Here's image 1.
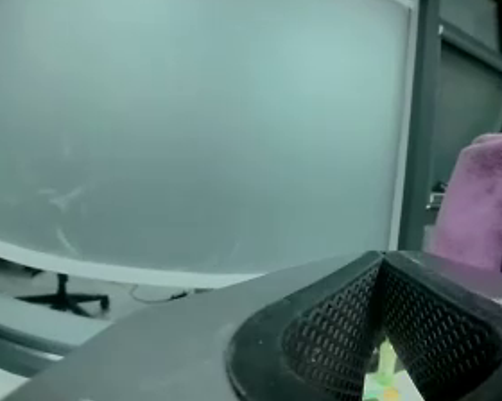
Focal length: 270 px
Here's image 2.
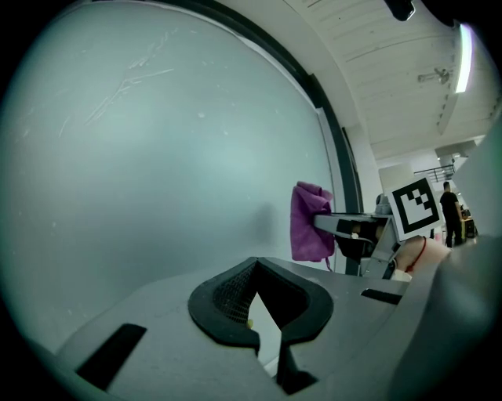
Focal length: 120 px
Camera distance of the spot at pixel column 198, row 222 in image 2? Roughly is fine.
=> 14 cm.
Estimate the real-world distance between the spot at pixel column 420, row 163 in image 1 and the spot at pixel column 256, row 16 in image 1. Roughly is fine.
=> 80 cm.
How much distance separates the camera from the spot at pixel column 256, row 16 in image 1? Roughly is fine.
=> 81 cm.
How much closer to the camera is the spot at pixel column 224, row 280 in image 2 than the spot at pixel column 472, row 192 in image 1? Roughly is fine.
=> 4 cm.
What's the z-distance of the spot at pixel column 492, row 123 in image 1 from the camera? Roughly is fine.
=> 99 cm.
